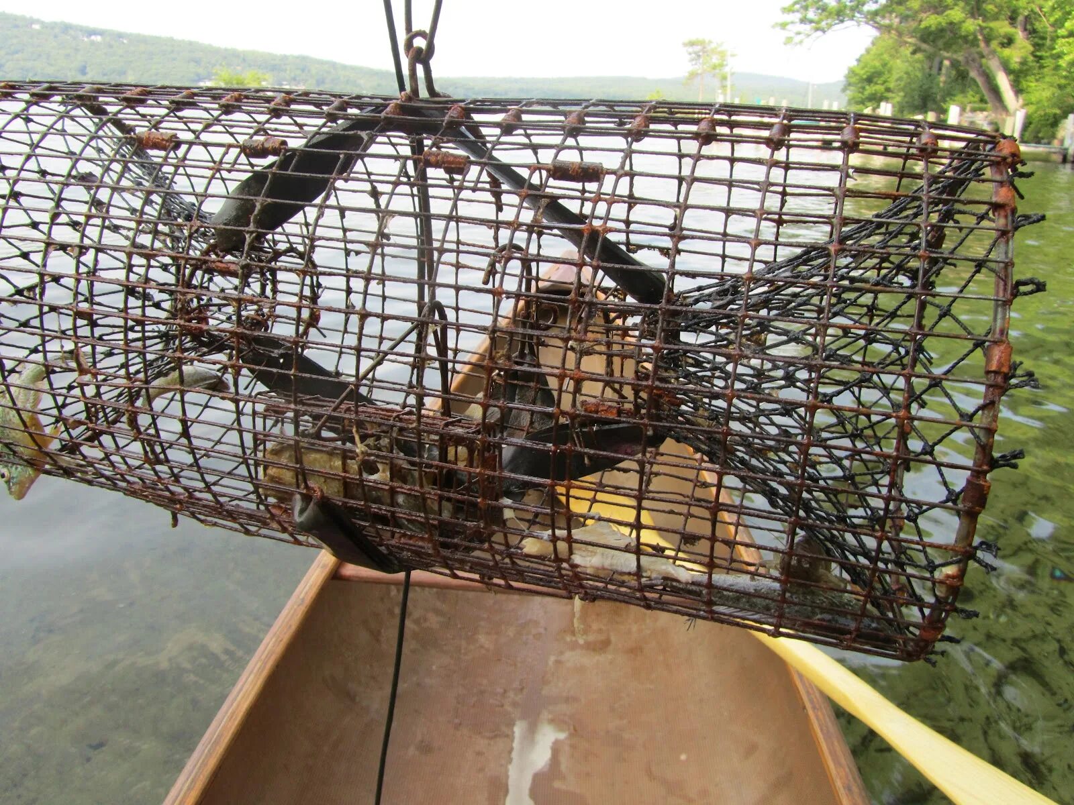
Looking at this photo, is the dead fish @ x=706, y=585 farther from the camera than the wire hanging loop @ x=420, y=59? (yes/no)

No

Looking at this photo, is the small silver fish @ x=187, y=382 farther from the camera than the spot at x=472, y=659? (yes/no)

No

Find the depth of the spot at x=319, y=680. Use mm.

559 millimeters

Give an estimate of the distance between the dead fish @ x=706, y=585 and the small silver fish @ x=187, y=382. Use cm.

29 centimeters

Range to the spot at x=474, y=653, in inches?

25 inches

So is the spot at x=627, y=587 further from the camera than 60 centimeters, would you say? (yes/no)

No

